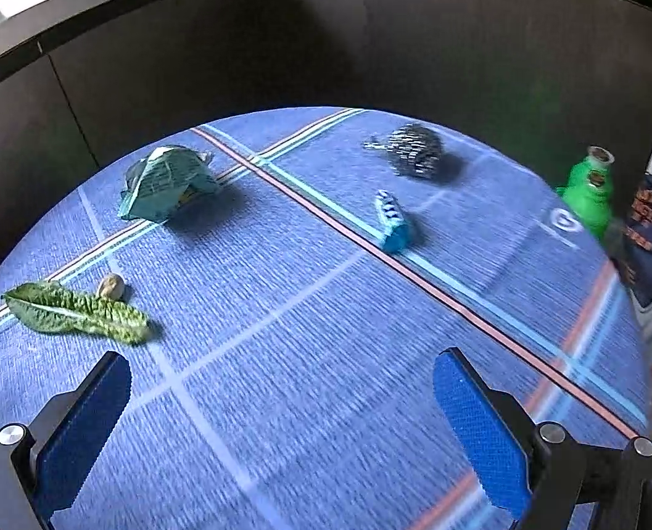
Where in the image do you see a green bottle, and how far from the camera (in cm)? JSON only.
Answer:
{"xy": [590, 189], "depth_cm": 65.1}

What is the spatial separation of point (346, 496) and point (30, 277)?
0.33 metres

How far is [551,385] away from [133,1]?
841mm

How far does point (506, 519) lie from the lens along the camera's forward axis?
0.14m

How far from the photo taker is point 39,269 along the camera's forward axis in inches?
11.34

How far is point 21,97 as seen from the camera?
0.40m

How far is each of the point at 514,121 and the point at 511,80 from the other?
123 mm

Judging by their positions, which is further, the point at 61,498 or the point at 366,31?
the point at 366,31

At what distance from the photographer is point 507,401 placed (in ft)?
0.28

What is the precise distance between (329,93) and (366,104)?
4.63 inches

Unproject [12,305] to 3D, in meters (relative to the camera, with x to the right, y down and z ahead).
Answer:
(-0.275, 0.039, 0.251)

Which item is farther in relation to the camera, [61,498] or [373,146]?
[373,146]

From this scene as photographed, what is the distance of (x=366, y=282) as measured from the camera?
0.25m

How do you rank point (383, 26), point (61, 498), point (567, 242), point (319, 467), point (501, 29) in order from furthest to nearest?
point (383, 26) → point (501, 29) → point (567, 242) → point (319, 467) → point (61, 498)

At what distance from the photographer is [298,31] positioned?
0.95 meters

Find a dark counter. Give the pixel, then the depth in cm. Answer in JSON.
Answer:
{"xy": [294, 23], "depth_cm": 93.1}

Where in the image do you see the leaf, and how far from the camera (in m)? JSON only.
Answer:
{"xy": [75, 312], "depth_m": 0.241}

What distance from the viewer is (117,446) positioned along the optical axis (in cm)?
17.9

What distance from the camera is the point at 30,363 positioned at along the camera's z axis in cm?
21.7

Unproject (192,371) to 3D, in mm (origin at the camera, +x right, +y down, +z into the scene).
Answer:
(-79, 65, 214)
